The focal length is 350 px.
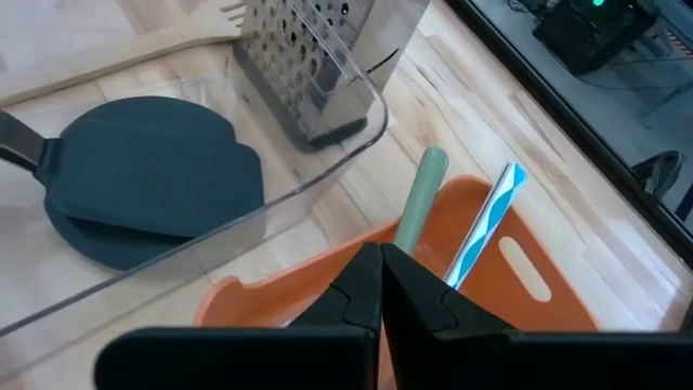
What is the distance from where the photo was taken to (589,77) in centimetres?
257.1

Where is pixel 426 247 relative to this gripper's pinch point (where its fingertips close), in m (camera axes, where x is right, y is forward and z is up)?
(0.052, 0.170, -0.022)

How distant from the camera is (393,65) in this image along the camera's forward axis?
26.1 centimetres

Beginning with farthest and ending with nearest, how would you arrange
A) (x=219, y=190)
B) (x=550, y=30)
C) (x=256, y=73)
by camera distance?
(x=550, y=30) > (x=256, y=73) > (x=219, y=190)

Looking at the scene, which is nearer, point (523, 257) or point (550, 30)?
point (523, 257)

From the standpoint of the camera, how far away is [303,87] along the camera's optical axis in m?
0.257

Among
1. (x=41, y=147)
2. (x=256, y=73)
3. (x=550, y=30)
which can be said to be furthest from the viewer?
(x=550, y=30)

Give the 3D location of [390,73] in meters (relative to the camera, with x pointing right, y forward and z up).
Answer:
(0.033, 0.266, 0.093)

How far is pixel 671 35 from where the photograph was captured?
2.393 meters

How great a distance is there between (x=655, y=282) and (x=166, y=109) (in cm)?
49.9

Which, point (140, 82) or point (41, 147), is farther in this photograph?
point (140, 82)

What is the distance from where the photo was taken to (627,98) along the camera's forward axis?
2623 millimetres

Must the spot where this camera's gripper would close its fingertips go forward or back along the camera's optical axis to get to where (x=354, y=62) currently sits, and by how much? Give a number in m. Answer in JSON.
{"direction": "forward", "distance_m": 0.098}

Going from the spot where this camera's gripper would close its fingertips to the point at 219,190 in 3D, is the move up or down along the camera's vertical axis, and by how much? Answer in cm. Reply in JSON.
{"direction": "up", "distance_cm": 2.3}

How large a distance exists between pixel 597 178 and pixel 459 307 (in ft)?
1.517

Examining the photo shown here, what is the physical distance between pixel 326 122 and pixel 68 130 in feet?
0.525

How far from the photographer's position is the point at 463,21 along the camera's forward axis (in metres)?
0.491

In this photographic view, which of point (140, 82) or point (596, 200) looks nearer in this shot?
point (140, 82)

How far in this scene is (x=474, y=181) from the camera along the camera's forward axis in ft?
0.753

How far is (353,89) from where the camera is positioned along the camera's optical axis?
9.31 inches

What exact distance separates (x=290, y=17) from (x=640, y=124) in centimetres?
314.1

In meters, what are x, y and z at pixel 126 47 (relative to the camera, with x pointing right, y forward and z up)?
(-0.174, 0.276, 0.118)

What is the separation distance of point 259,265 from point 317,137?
0.361ft

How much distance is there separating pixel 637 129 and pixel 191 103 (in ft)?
10.143

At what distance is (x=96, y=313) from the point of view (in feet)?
0.622

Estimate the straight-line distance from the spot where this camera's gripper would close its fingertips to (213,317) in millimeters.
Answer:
86

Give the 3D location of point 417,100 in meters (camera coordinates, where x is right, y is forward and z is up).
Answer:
(0.075, 0.376, 0.103)
